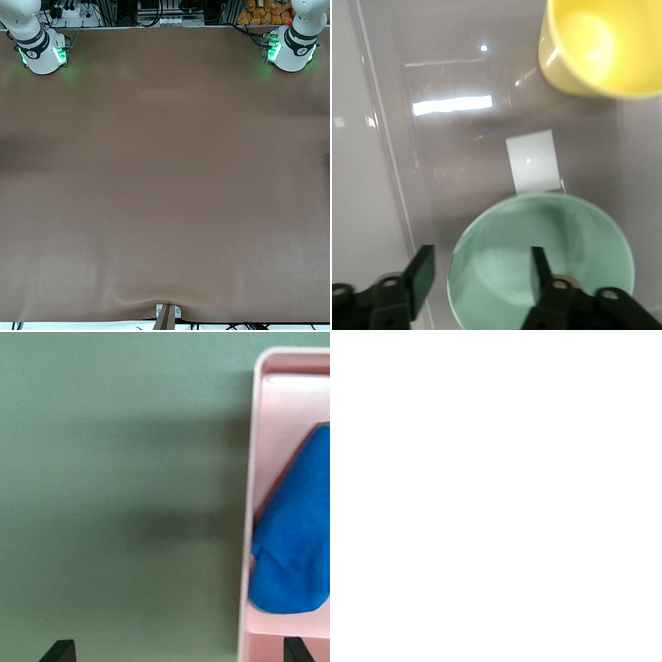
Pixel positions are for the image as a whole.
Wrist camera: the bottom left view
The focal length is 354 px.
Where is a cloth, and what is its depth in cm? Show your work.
Location: (302, 540)
Edges: (281, 612), (323, 422)
Span in the image = sqrt((323 - 281)**2 + (612 - 422)**2) = 195 px
Physical span ~ 20.2 cm
Distance = focal length * physical span / span in the image = 354 * 20.2 / 195 = 36.7 cm
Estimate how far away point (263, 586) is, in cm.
38.0
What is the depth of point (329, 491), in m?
0.328
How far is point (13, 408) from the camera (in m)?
0.369
